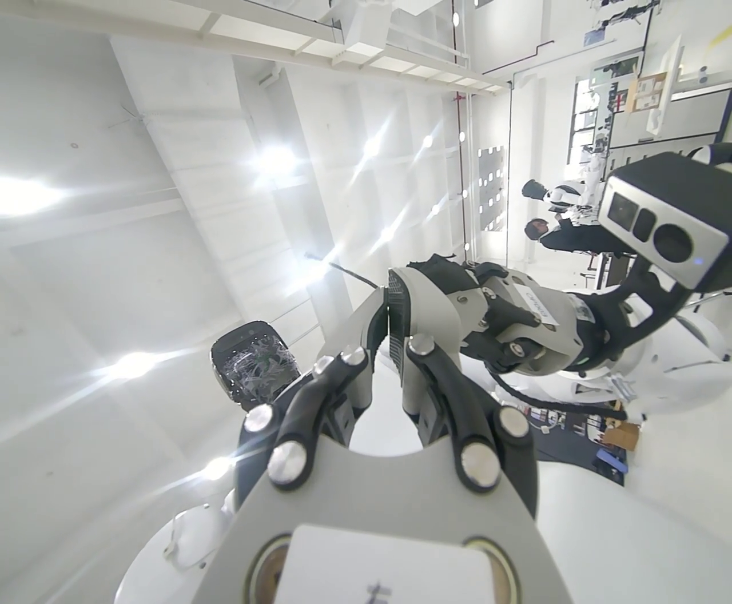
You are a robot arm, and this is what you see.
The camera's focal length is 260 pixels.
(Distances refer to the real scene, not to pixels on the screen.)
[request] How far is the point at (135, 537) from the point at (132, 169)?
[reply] My estimate is 5.59 m.
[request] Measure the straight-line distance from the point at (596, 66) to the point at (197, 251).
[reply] Approximately 8.12 m.
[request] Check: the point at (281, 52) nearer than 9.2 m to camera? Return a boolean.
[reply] true
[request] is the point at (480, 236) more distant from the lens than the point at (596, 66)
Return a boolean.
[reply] true
